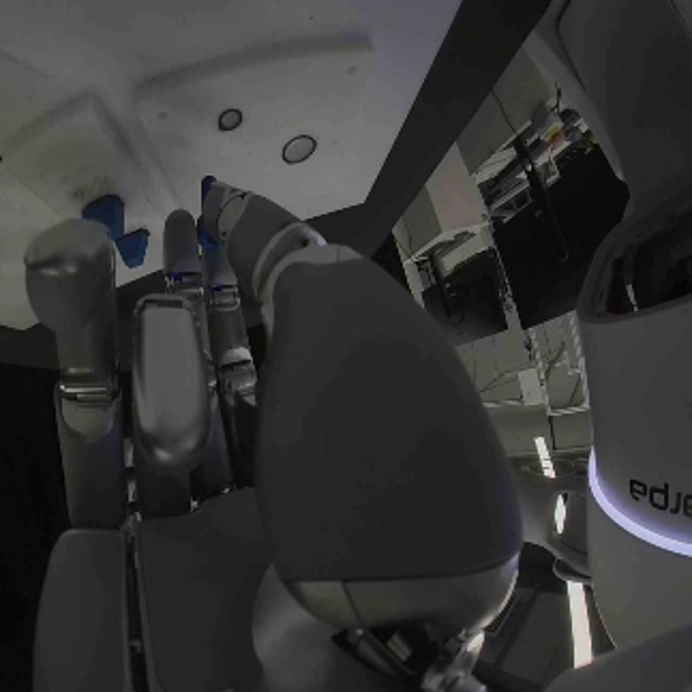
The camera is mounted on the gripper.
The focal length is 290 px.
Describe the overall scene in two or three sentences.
A dark grey robotic hand with jointed fingers reaches toward a pale surface where small blue pieces can be seen. To the right is a light-coloured robot body with a glowing ring, and behind it is a cluttered indoor space with bright strips of light.

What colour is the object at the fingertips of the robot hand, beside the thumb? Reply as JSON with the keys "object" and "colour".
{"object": "small piece", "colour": "blue"}

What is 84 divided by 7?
12

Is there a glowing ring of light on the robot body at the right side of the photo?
Yes, a pale, bluish-white ring glows on it.

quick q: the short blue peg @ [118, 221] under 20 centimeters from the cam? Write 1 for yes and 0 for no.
1

